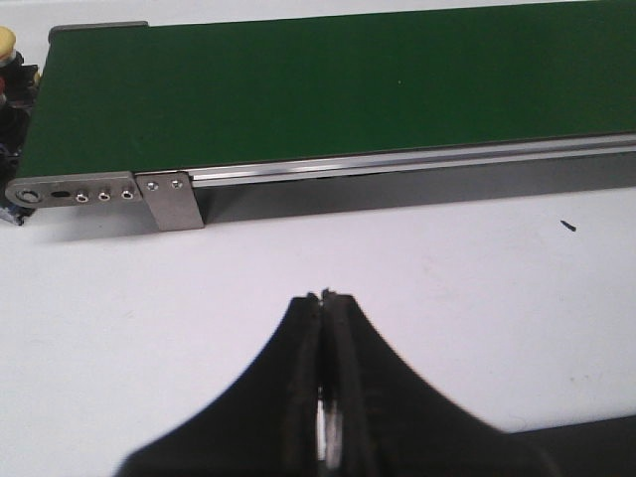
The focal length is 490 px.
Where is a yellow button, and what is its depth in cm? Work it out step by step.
Location: (7, 37)
Edges: (7, 29), (7, 56)
Span in pixels = 56 - 29 = 27 px
Real span ≈ 2.0 cm
Distance from the camera = focal length * real span / span in pixels = 490 * 2.0 / 27 = 36.3 cm
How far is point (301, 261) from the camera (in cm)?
36.4
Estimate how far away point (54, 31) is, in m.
0.384
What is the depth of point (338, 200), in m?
0.395
